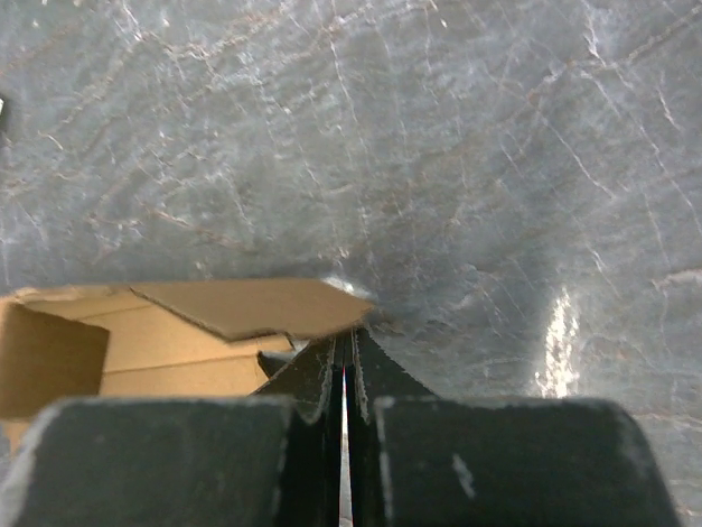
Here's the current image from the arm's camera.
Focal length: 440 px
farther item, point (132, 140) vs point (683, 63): point (132, 140)
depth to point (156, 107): 17.7 cm
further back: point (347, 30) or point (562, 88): point (347, 30)
